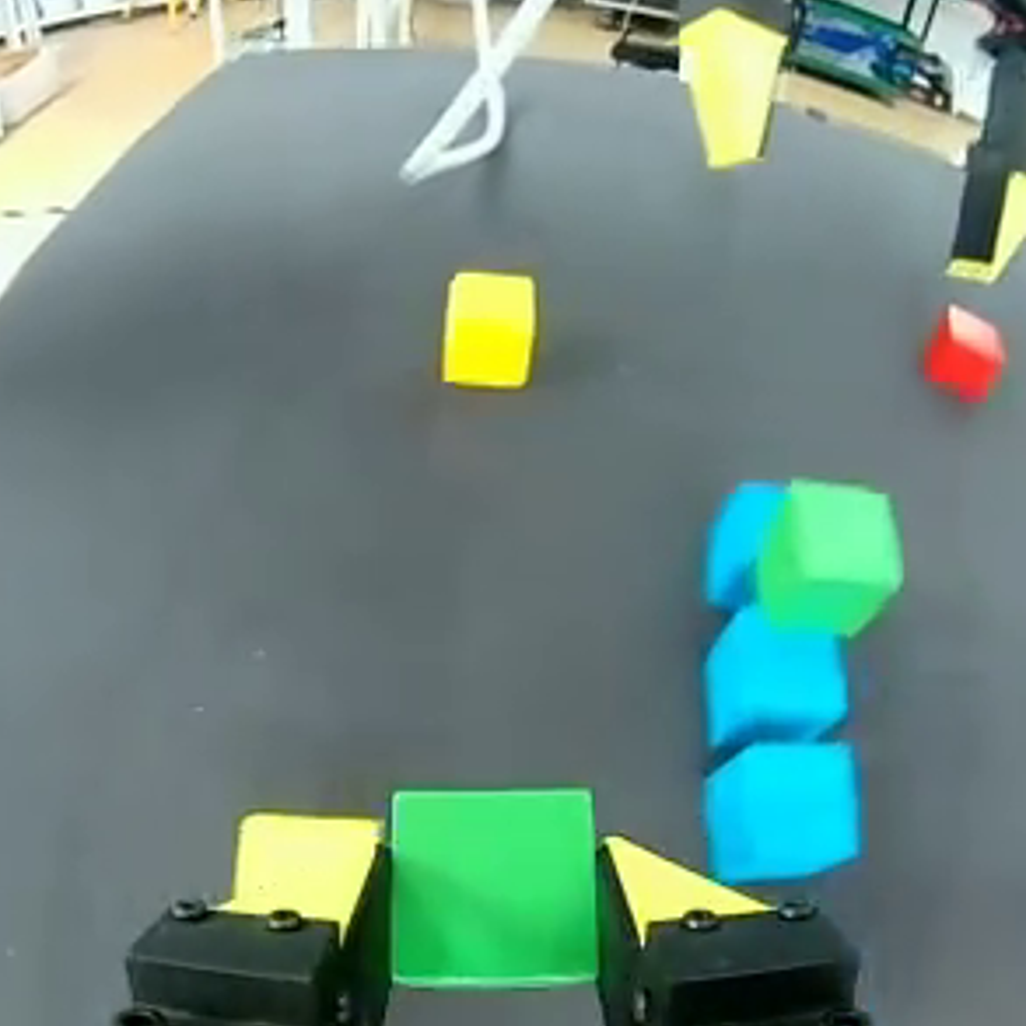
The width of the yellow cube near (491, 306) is 3.1 cm.
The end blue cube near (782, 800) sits 16.9 cm from the camera.
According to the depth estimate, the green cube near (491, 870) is 9.9 cm from the camera.
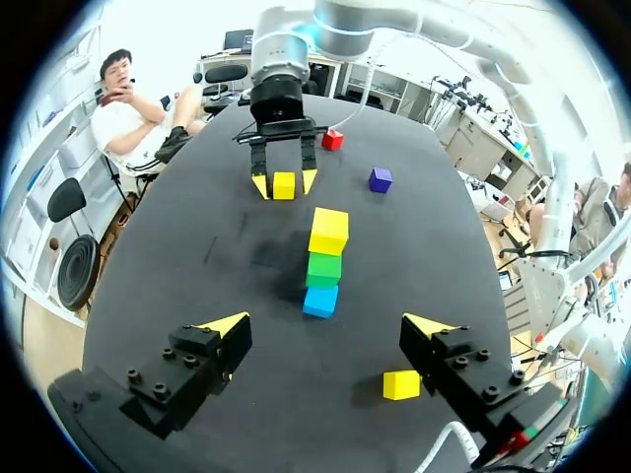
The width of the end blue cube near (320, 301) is 3.0 cm.
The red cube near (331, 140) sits 37.9 cm from the camera.
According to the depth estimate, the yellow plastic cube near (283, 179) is 28.5 cm from the camera.
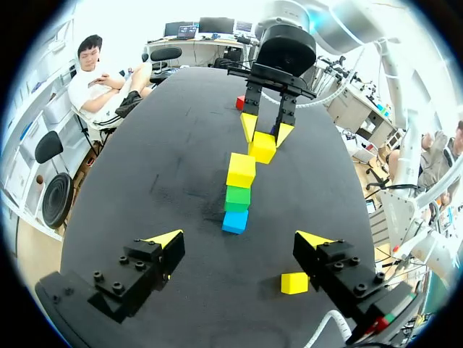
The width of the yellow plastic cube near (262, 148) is 3.5 cm.
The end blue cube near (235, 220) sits 20.1 cm from the camera.
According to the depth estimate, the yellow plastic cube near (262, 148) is 18.9 cm from the camera.
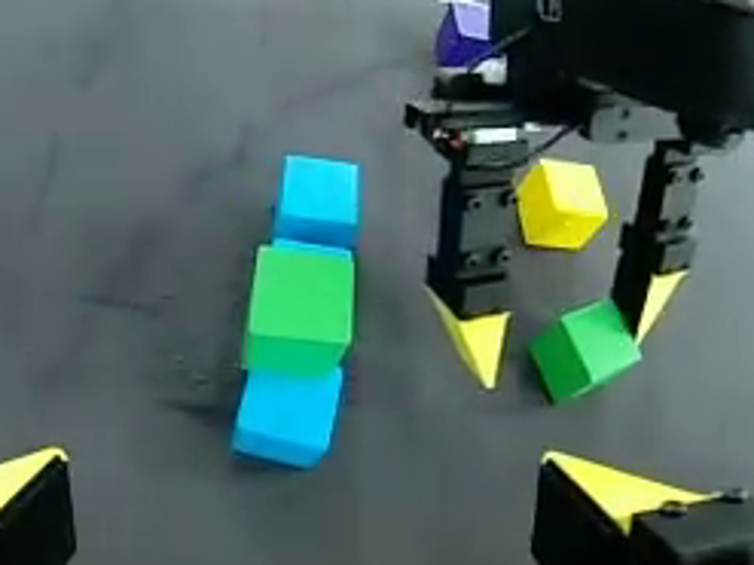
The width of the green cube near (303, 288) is 3.1 cm.
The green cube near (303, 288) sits 19.4 cm from the camera.
